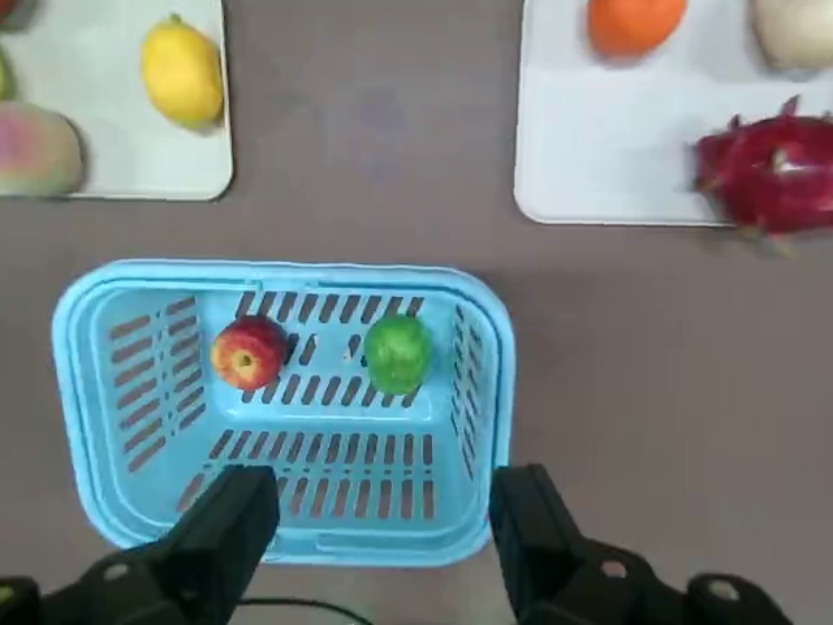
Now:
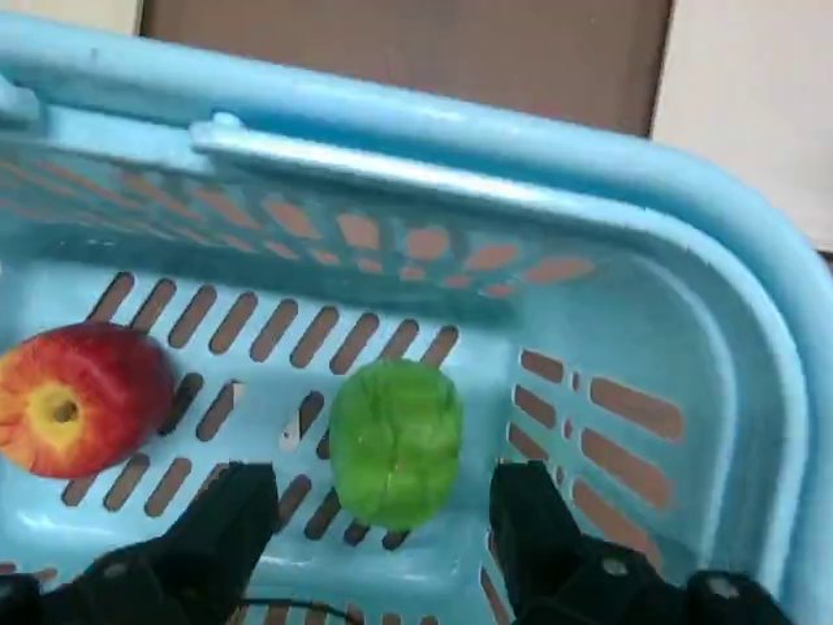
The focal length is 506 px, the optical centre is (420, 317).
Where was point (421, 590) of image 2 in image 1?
[422, 424]
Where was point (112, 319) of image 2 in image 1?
[248, 312]
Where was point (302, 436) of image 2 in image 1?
[352, 357]
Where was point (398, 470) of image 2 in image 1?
[397, 370]
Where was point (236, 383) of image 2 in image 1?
[315, 335]
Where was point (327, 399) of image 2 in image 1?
[362, 337]
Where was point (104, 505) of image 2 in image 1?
[262, 401]
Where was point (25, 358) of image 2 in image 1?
[227, 341]
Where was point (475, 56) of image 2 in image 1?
[411, 145]
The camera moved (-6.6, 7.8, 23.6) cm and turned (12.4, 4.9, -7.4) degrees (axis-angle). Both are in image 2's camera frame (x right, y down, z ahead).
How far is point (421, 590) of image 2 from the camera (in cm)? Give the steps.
Same point in image 1: (422, 424)
Lens distortion: small
With the camera's turn undone = (422, 424) rotated by (-12.4, -4.9, 7.4) degrees = (355, 543)
Parallax in x = 355 − 421 = -66 px
Pixels from centre = 355 − 420 = -65 px
Depth = (focal length × move right − pixels from centre × move ahead) / parallax = (506 × (-6.6) − (-65) × 23.6) / (-66) = (-3339.6 − (-1534)) / (-66) = -1805.6 / (-66) = 27.4 cm
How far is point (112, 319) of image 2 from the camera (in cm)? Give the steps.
Same point in image 1: (248, 312)
Lens distortion: small
With the camera's turn undone = (248, 312) rotated by (-12.4, -4.9, 7.4) degrees = (190, 398)
Parallax in y = 398 − 319 = 79 px
Pixels from centre = 398 − 317 = 81 px
Depth = (focal length × move down − pixels from centre × move ahead) / parallax = (506 × 7.8 − 81 × 23.6) / 79 = (3946.8 − 1911.6) / 79 = 2035.2 / 79 = 25.8 cm
